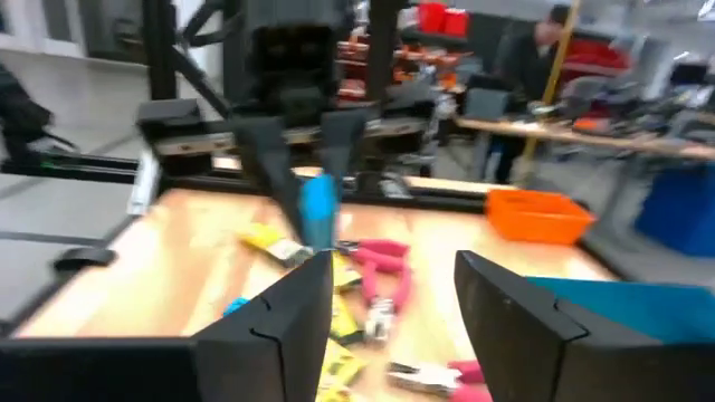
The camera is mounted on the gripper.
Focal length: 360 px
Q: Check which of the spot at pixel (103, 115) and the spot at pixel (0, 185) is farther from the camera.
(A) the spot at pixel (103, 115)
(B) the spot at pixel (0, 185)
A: A
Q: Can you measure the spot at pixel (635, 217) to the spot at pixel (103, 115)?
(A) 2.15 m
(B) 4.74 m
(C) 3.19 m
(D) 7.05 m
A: B
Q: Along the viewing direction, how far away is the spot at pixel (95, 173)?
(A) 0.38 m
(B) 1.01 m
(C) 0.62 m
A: C
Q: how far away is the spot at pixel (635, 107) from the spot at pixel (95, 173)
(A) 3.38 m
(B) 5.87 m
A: A
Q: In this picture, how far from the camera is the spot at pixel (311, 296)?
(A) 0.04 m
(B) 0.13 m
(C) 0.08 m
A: C
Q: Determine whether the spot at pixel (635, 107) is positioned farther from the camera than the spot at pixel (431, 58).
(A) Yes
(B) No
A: A
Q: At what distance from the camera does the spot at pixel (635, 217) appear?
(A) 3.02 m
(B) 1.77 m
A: A
